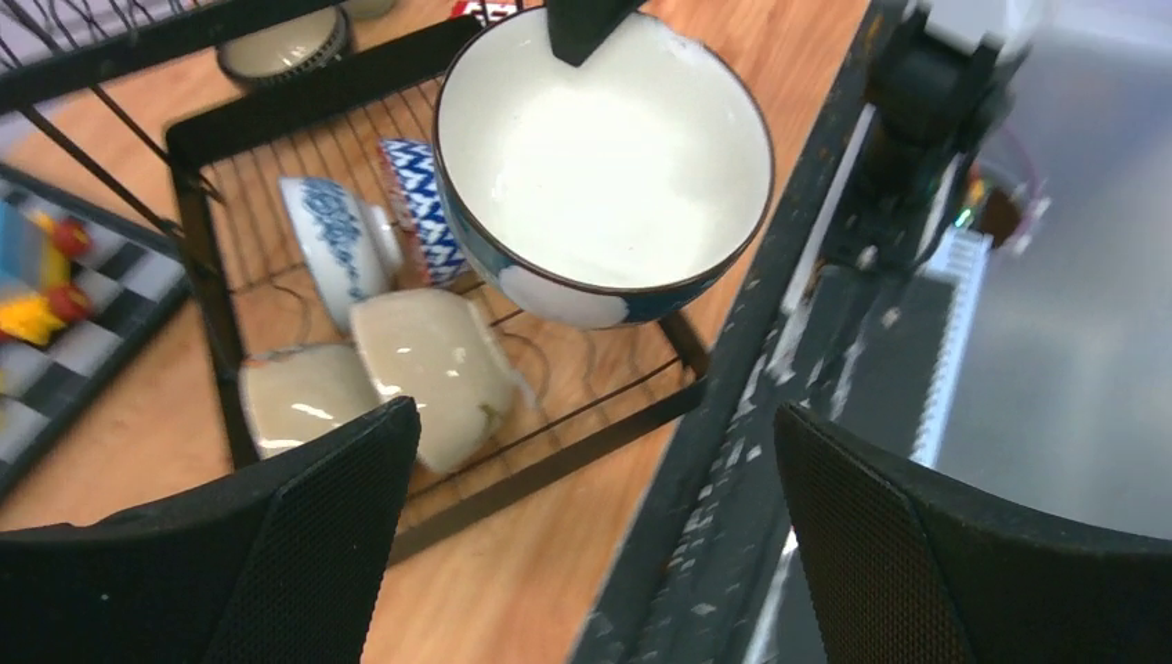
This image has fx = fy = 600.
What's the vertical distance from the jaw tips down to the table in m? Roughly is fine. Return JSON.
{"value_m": 0.26}
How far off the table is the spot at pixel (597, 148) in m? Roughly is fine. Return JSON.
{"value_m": 0.22}
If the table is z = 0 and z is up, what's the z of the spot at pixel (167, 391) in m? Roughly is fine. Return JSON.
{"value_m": 0.00}
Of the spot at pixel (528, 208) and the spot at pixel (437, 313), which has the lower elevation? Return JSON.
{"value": "spot at pixel (437, 313)"}
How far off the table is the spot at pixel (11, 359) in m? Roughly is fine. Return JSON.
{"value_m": 0.02}
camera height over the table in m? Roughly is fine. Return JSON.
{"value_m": 0.40}
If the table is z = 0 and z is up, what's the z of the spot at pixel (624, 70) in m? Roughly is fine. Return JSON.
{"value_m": 0.24}
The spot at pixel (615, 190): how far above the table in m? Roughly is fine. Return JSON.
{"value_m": 0.22}
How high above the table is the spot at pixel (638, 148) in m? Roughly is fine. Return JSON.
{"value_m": 0.22}
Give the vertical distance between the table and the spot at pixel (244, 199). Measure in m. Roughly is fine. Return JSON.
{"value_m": 0.02}
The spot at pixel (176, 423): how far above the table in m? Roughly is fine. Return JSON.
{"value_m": 0.00}
